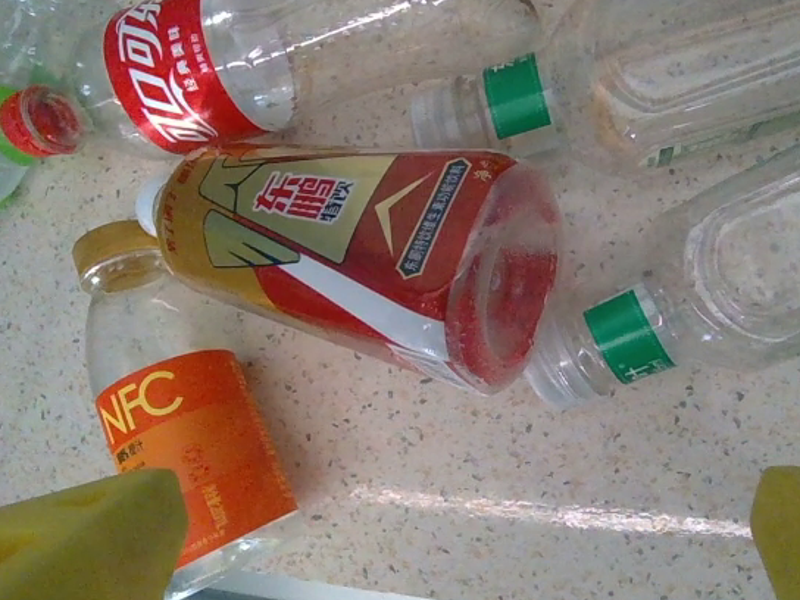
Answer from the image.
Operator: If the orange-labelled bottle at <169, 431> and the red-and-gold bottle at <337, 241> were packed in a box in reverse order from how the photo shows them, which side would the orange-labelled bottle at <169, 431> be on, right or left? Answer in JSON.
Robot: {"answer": "right"}
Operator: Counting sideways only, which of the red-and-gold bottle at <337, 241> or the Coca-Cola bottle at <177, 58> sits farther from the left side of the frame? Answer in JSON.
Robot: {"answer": "the red-and-gold bottle"}
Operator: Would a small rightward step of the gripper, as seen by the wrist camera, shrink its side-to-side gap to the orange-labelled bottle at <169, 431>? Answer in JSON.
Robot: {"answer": "no"}
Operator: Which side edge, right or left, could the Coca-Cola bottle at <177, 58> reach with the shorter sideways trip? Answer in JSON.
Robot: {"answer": "left"}
